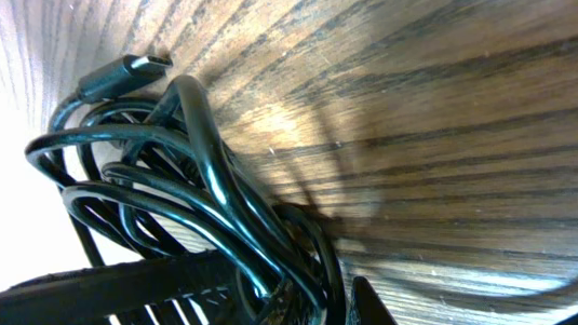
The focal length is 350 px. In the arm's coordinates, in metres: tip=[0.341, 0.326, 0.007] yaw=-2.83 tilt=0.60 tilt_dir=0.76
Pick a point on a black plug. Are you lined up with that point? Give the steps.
Black plug: at (133, 70)
Going straight down, the gripper lands at: (338, 283)
Offset right in the image ≈ -0.076 m
Offset up in the image ≈ 0.043 m
Image right, in the arm's axes = (cos(yaw), sin(yaw)) = (cos(-2.83), sin(-2.83)) = (-0.952, -0.307)
Image up, in the arm's axes = (-sin(yaw), cos(yaw)) = (0.307, -0.952)
Move = offset right * image right + offset up * image up = -0.076 * (-0.952, -0.307) + 0.043 * (0.307, -0.952) = (0.086, -0.018) m
New position = tip + move = (0.341, 0.326) + (0.086, -0.018) = (0.427, 0.308) m
Distance to move = sqrt(0.086^2 + (-0.018)^2) = 0.088 m
Lined up (within 0.02 m)? 0.088 >= 0.02, so no
